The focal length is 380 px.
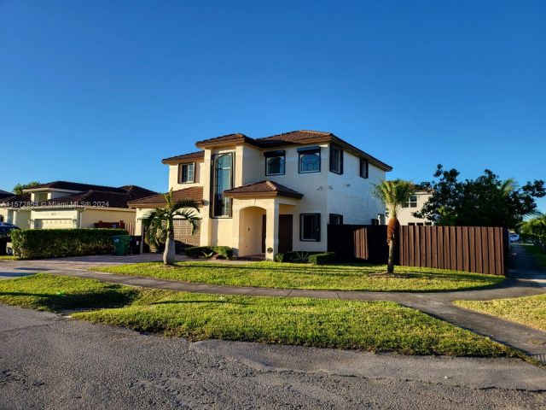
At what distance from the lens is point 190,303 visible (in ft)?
30.1

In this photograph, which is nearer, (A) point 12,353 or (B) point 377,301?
(A) point 12,353

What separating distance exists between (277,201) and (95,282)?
9677mm

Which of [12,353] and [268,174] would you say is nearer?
[12,353]

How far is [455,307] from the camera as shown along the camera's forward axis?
9.53 meters

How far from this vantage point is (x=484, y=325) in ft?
25.3

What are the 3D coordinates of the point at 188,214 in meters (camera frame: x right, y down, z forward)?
(-3.84, 0.44, 17.38)

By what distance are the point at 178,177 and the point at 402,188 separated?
16347mm

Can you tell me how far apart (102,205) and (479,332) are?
31243 millimetres

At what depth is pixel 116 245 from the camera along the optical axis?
23.2m

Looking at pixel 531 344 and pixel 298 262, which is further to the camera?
pixel 298 262

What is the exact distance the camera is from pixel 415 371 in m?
5.11

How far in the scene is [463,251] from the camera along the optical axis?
1689cm

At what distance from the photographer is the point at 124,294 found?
35.2 feet

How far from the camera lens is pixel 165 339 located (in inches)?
252

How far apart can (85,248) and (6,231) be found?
44.8 feet

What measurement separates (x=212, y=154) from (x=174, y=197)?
147 inches

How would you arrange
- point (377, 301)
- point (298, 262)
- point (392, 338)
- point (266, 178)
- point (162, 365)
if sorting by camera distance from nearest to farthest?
point (162, 365) → point (392, 338) → point (377, 301) → point (298, 262) → point (266, 178)

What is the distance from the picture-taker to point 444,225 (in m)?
24.7

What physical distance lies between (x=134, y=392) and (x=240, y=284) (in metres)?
8.00

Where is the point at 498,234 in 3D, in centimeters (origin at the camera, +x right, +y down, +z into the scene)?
(945, 123, 1608)

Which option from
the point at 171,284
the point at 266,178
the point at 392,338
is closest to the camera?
the point at 392,338

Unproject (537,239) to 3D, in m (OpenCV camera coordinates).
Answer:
(33.20, 4.33, 48.09)
